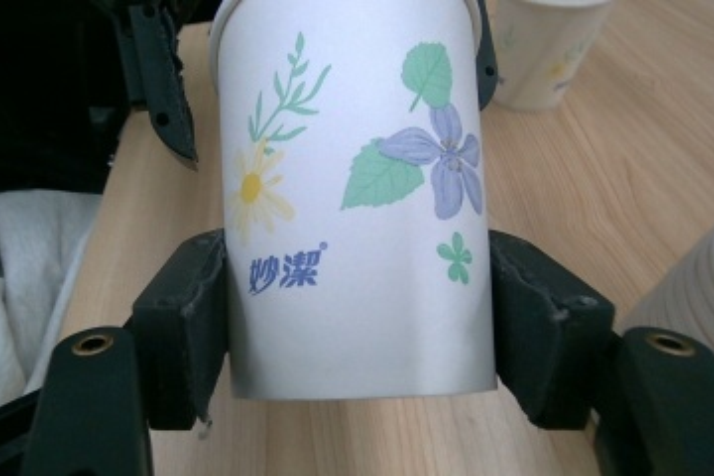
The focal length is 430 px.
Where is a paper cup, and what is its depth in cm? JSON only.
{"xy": [344, 74], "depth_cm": 7.8}
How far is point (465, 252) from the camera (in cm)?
7.9
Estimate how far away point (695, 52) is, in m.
0.337
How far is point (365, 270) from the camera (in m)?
0.074
